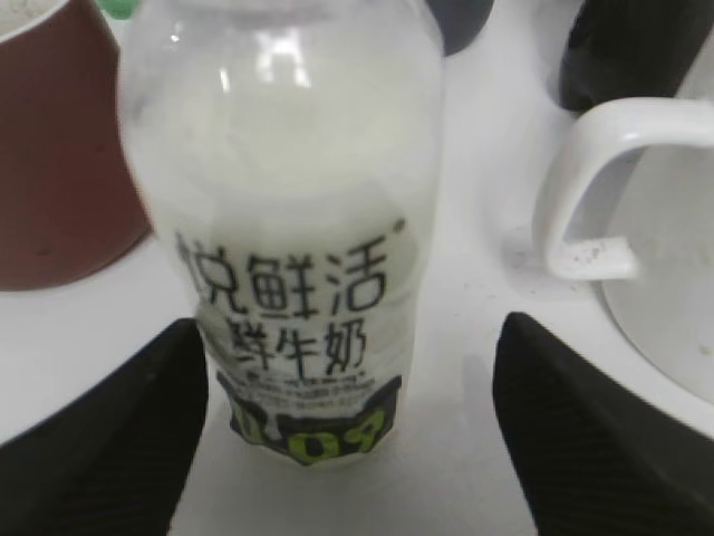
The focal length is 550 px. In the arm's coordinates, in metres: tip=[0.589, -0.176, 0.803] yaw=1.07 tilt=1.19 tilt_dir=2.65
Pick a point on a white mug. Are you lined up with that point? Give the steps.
White mug: at (658, 280)
Going straight down, the gripper lands at: (356, 443)
Offset right in the image ~ 0.091 m
Offset up in the image ~ 0.038 m
Image right, in the arm's axes = (cos(yaw), sin(yaw)) = (cos(1.07), sin(1.07)) = (0.480, 0.877)
Image up, in the arm's axes = (-sin(yaw), cos(yaw)) = (-0.877, 0.480)
Move = offset right * image right + offset up * image up = 0.091 * (0.480, 0.877) + 0.038 * (-0.877, 0.480) = (0.010, 0.098) m
New position = tip + move = (0.589, -0.176) + (0.010, 0.098) = (0.599, -0.078) m
Distance to move = sqrt(0.010**2 + 0.098**2) = 0.099 m
Lined up (within 0.02 m)? 0.099 >= 0.02, so no
